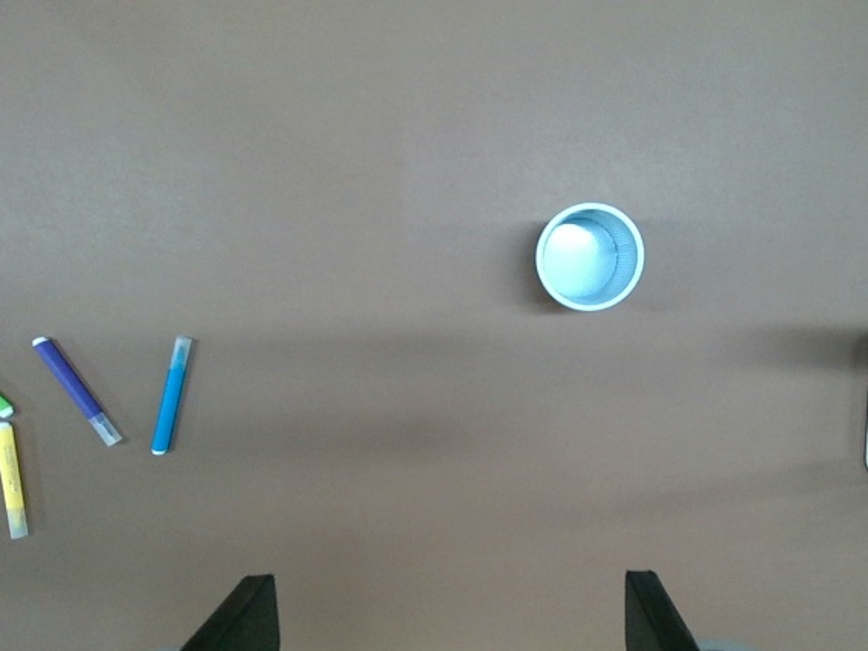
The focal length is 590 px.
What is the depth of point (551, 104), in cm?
56.2
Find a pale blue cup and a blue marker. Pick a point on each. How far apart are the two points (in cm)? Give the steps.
Pale blue cup: pixel (591, 247), depth ≈ 57.6 cm
Blue marker: pixel (180, 349), depth ≈ 60.8 cm
Difference in the image plane ≈ 43.0 cm
Depth difference = 60.8 − 57.6 = 3.2 cm
Distance = √(difference in the image plane² + depth difference²) = √(43.0² + 3.2²) = 43.1 cm
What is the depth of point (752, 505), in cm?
63.7
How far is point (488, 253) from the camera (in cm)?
59.0
